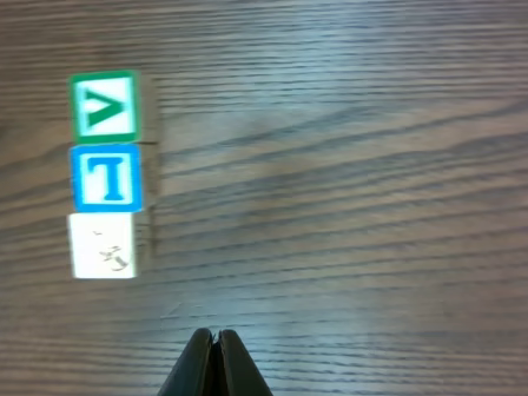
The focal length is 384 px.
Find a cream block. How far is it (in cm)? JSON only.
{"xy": [102, 245], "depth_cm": 17.2}
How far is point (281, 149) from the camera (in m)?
0.184
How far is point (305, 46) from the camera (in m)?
0.175
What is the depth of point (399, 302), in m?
0.189
